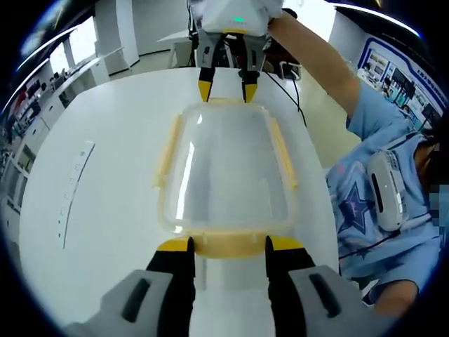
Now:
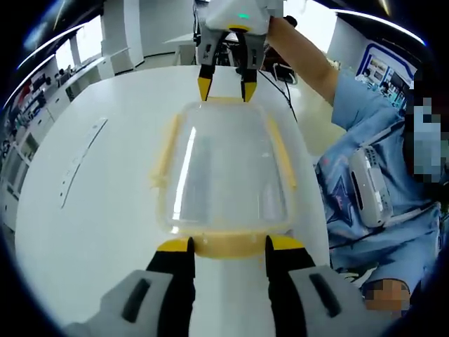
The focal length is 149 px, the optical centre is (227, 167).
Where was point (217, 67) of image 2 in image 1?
[216, 68]
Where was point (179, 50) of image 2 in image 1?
[175, 47]
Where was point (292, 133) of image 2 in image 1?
[311, 156]
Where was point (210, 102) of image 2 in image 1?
moved
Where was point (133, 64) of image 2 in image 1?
[128, 64]
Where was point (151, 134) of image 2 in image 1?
[145, 168]
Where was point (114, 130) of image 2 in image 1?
[104, 159]
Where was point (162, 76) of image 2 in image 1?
[155, 83]
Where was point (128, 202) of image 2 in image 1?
[133, 257]
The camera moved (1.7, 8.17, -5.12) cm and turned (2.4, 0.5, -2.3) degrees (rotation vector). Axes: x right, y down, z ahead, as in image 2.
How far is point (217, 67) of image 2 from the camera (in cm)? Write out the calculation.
In image 1: (216, 68)
Lens distortion: too large to triangulate
Depth by eye ≈ 58.3 cm
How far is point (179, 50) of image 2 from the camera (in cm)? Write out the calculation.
In image 1: (175, 47)
Lens distortion: too large to triangulate
Depth by eye ≈ 175.4 cm
